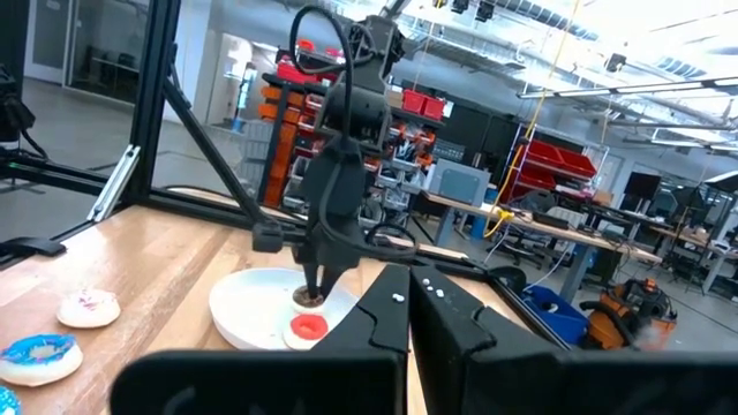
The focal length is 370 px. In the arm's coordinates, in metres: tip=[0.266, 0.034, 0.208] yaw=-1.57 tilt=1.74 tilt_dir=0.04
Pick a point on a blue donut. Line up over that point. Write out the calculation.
Blue donut: pixel (16, 355)
Where the gripper would land: below the picture
Offset right in the picture: about -0.237 m
Offset up in the picture: about 0.147 m
Picture right, in the arm's axes = (cos(yaw), sin(yaw)) = (cos(-1.57), sin(-1.57)) = (0.001, -1.000)
Picture up, in the arm's axes = (-sin(yaw), cos(yaw)) = (1.000, 0.001)
Move = offset right * picture right + offset up * picture up = -0.237 * (0.001, -1.000) + 0.147 * (1.000, 0.001) = (0.147, 0.237) m
New position = tip + move = (0.266, 0.034) + (0.147, 0.237) = (0.413, 0.271) m
Distance to move = sqrt(0.147^2 + 0.237^2) = 0.279 m
Lined up before moving (within 0.02 m)? 0.279 >= 0.02, so no
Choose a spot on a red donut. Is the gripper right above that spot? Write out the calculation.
Red donut: pixel (308, 324)
Where the gripper would land: below the picture
Offset right in the picture: about -0.038 m
Offset up in the picture: about 0.281 m
Picture right, in the arm's axes = (cos(yaw), sin(yaw)) = (cos(-1.57), sin(-1.57)) = (0.001, -1.000)
Picture up, in the arm's axes = (-sin(yaw), cos(yaw)) = (1.000, 0.001)
Move = offset right * picture right + offset up * picture up = -0.038 * (0.001, -1.000) + 0.281 * (1.000, 0.001) = (0.281, 0.038) m
New position = tip + move = (0.266, 0.034) + (0.281, 0.038) = (0.547, 0.072) m
Distance to move = sqrt(0.281^2 + 0.038^2) = 0.284 m
Lined up (within 0.02 m)? 0.284 >= 0.02, so no
